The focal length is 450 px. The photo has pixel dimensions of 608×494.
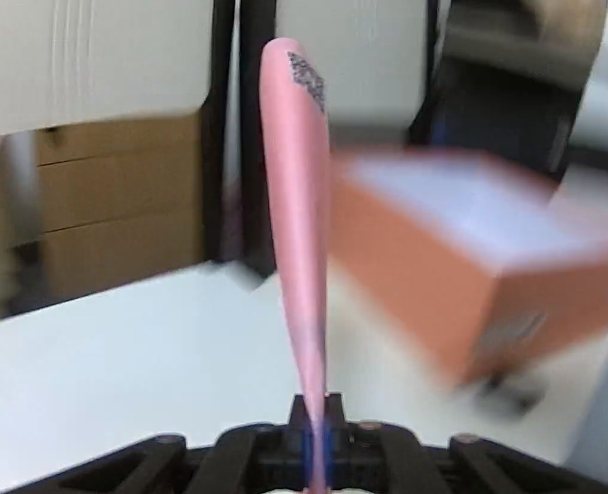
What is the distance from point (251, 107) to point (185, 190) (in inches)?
23.55

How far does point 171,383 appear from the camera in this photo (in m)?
0.357

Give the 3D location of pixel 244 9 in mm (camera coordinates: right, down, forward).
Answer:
(-65, -257, 426)

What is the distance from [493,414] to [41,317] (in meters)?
0.468

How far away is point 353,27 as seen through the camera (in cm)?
51.1

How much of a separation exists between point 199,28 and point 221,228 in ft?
0.769

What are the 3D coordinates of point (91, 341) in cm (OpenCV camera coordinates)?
(-20.8, 8.6, 39.1)

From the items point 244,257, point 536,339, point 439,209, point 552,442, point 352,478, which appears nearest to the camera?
point 352,478

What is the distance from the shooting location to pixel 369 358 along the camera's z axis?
42.1 cm

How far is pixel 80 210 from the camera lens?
891mm

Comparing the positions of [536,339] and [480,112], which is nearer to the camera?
[536,339]

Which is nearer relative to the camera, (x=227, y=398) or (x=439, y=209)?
(x=227, y=398)

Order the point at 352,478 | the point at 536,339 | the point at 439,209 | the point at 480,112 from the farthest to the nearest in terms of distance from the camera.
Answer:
the point at 480,112, the point at 439,209, the point at 536,339, the point at 352,478

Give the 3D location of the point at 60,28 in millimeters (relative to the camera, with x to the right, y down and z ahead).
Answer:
(-231, -216, 341)

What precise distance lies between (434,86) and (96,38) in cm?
48.4

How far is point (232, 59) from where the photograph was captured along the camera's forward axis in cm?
45.4

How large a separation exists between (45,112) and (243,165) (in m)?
0.221

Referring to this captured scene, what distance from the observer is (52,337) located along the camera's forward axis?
0.386 meters

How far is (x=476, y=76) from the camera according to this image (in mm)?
829

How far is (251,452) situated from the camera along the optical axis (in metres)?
0.089

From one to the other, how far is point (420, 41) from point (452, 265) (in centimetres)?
39.8

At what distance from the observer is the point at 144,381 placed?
353 millimetres

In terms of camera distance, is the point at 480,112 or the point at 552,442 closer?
the point at 552,442
